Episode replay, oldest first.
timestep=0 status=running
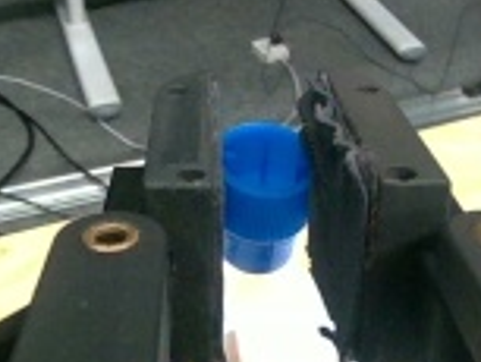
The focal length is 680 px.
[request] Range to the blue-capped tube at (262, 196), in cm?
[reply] 10 cm
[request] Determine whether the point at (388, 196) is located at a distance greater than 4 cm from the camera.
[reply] yes
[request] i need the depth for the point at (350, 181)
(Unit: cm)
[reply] 8 cm
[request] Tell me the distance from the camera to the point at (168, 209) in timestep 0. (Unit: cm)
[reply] 8 cm
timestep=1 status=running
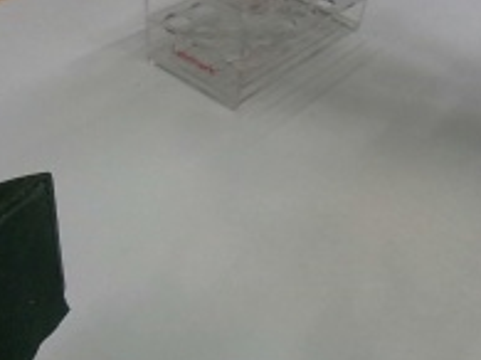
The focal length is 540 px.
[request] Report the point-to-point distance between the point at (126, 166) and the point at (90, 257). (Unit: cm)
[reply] 6 cm
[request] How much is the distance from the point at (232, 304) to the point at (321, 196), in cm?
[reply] 9 cm
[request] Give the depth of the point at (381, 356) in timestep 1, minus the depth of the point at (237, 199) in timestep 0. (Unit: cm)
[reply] 13 cm
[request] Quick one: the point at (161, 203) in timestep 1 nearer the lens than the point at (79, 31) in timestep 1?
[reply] yes
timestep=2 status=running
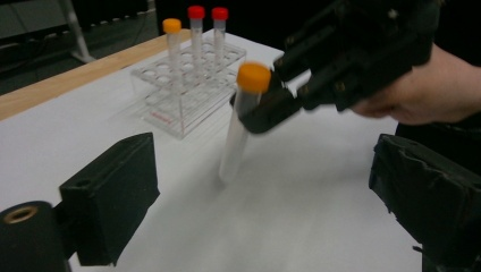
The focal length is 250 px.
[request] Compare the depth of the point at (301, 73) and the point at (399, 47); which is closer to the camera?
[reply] the point at (399, 47)
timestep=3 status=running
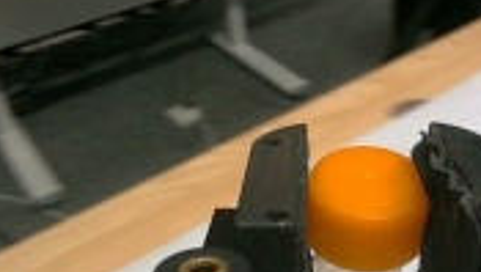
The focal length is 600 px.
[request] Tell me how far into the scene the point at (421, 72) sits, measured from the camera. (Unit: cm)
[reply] 61 cm
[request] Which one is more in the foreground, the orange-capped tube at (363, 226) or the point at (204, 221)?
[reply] the orange-capped tube at (363, 226)
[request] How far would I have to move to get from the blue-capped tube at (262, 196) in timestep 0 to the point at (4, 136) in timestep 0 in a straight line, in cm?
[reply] 136 cm
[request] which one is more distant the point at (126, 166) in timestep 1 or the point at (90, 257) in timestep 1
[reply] the point at (126, 166) in timestep 1
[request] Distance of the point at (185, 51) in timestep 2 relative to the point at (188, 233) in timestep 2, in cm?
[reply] 26 cm
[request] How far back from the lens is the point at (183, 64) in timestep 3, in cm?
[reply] 199 cm
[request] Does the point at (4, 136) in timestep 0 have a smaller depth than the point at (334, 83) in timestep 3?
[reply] yes
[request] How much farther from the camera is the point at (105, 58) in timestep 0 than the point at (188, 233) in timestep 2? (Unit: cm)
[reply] 134 cm
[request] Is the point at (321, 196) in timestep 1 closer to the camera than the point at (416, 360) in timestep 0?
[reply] no
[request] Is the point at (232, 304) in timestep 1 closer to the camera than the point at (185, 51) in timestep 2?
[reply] yes
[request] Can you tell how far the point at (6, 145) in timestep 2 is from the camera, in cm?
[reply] 29 cm
